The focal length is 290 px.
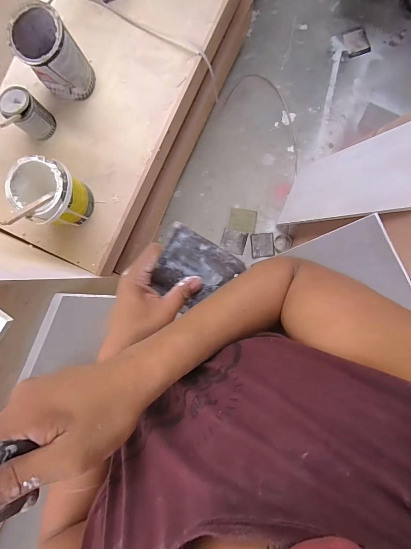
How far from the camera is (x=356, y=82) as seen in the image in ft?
4.743

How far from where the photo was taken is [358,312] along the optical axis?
9.75 inches

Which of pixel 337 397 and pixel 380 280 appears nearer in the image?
pixel 337 397

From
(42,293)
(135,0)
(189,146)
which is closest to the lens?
(42,293)

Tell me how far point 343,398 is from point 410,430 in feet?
0.116

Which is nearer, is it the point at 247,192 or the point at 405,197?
the point at 405,197

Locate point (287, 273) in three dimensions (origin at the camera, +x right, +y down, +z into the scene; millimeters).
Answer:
(95, -1, 339)

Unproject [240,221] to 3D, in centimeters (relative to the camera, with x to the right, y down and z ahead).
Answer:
(18.1, -27.1, 149.2)

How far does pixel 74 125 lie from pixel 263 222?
92.2 centimetres

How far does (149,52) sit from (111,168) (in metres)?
0.414

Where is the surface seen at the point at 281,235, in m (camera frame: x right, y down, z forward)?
(0.379, -0.195, 1.460)

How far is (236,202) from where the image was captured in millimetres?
1489

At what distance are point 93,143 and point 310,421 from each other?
105.9cm

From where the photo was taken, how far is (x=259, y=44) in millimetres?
1486

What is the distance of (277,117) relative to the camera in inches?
57.47

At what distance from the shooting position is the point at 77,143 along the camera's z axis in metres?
0.981

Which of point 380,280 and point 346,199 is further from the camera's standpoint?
point 346,199

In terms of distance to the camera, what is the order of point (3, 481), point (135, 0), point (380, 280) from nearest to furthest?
point (3, 481) < point (380, 280) < point (135, 0)

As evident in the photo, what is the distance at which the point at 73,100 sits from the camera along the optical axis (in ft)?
3.270

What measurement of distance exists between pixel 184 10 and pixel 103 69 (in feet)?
1.062

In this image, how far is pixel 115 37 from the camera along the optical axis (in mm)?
1004

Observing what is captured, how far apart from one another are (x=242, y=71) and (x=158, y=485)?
1788 mm

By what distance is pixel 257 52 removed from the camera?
149.4 cm
